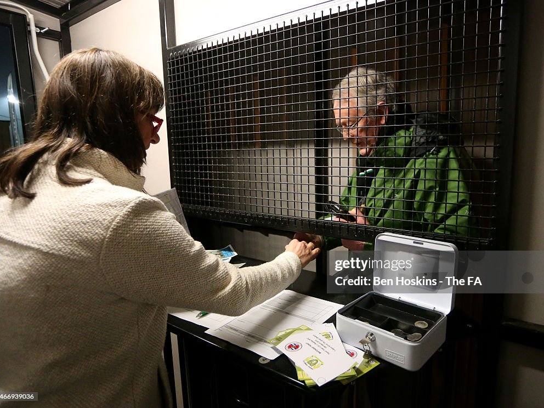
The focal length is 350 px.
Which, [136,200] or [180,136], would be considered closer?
[136,200]

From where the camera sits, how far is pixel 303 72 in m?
1.33

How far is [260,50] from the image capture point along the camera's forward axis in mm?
1377

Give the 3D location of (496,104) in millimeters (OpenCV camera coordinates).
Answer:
(597, -265, 920)

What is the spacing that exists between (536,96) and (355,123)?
49cm

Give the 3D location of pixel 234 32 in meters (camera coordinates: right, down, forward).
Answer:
(-0.15, -0.70, 1.41)

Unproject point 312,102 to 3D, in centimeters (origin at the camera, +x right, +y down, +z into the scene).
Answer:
(15, -37, 128)

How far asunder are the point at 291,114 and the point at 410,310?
2.71 feet

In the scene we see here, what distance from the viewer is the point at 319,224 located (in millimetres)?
1280

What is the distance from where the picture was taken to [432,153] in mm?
1006

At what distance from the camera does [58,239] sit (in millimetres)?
682

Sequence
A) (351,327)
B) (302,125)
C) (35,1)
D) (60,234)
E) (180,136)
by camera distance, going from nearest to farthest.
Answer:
(60,234) → (351,327) → (302,125) → (180,136) → (35,1)

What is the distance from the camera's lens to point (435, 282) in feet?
3.32

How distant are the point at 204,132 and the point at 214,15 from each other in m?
0.57

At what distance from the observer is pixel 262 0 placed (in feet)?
4.76

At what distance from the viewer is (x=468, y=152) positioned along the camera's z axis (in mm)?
1065

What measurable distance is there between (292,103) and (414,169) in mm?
510

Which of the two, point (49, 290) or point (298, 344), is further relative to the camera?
point (298, 344)

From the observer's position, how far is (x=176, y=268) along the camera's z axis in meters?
0.75

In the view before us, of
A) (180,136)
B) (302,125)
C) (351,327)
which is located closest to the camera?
(351,327)

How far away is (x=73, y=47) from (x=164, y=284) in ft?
7.89

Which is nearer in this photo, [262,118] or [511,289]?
[511,289]

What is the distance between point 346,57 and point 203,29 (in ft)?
2.82
